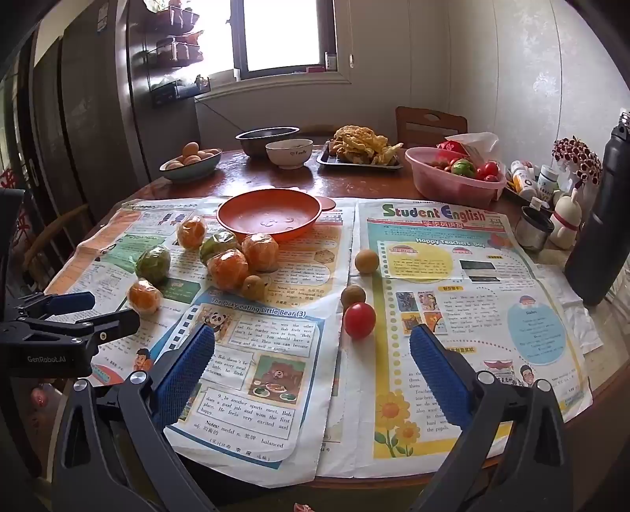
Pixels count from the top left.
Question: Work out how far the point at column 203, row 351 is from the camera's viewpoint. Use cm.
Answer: 9.3 centimetres

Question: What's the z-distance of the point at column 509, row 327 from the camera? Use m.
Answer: 0.180 metres

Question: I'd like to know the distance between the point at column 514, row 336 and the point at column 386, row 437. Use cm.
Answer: 16.5 centimetres

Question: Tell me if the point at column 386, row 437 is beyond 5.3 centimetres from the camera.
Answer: Yes

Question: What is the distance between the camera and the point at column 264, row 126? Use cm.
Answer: 124.4 centimetres

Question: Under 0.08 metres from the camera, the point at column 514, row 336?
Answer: No

